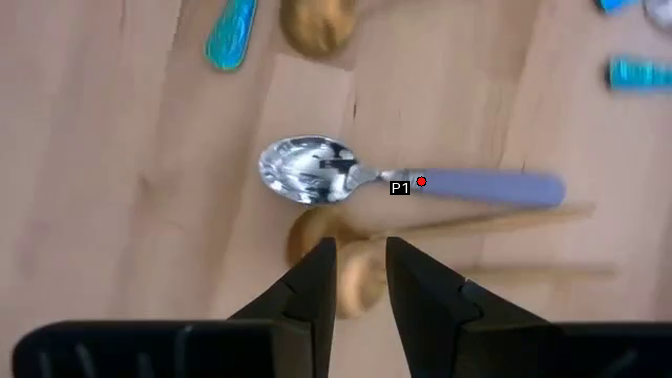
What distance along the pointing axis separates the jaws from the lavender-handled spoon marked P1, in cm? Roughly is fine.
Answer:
approx. 7 cm
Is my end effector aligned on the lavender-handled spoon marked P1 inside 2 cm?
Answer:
no
